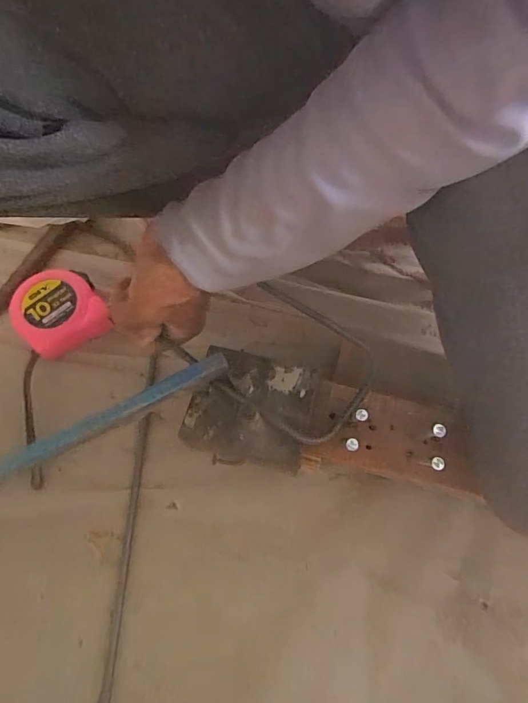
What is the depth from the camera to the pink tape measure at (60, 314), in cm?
44.6
